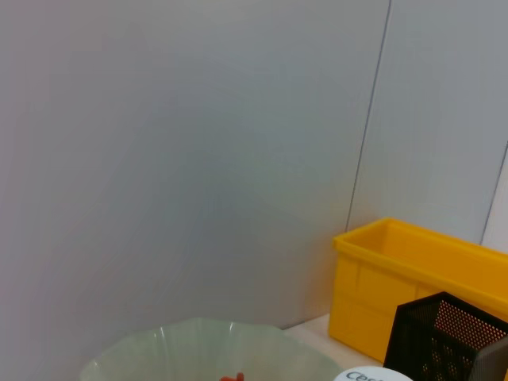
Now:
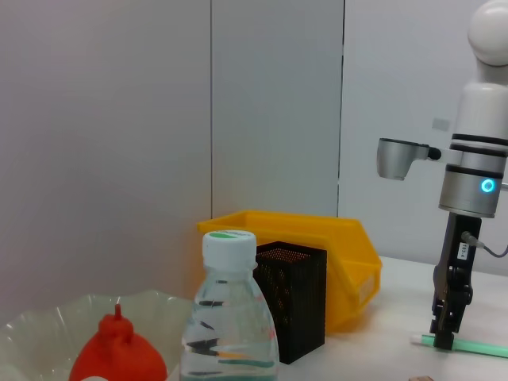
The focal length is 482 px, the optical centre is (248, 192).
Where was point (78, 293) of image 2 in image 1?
[187, 311]
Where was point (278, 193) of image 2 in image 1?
[428, 195]
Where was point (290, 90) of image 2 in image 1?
[471, 65]
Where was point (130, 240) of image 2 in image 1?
[252, 252]
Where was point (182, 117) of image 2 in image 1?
[338, 100]
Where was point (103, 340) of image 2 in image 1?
out of view
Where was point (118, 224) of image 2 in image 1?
[242, 233]
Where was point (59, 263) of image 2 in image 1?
[169, 279]
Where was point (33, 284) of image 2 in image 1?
[138, 303]
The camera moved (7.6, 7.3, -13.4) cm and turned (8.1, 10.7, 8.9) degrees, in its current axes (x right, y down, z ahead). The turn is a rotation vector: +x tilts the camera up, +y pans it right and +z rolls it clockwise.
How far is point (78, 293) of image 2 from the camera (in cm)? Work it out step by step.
Match in image 1: (187, 311)
Lens distortion: small
Without the rotation = (187, 311) rotated by (-8.1, -10.7, -8.9) degrees = (114, 409)
Disparity in y = 409 - 293 = 116 px
Pixels from centre = 409 - 192 = 217 px
Depth = (focal length * move down - pixels from centre * move ahead) / disparity = (482 * 7.3 - 217 * (-13.4)) / 116 = (3518.6 - (-2907.8)) / 116 = 6426.4 / 116 = 55.4 cm
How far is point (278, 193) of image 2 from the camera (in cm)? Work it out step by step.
Match in image 1: (428, 195)
Lens distortion: small
Without the rotation = (428, 195) rotated by (-8.1, -10.7, -8.9) degrees = (336, 242)
Disparity in x = 336 - 278 = 58 px
Pixels from centre = 336 - 248 = 88 px
Depth = (focal length * move right - pixels from centre * move ahead) / disparity = (482 * 7.6 - 88 * (-13.4)) / 58 = (3663.2 - (-1179.2)) / 58 = 4842.4 / 58 = 83.5 cm
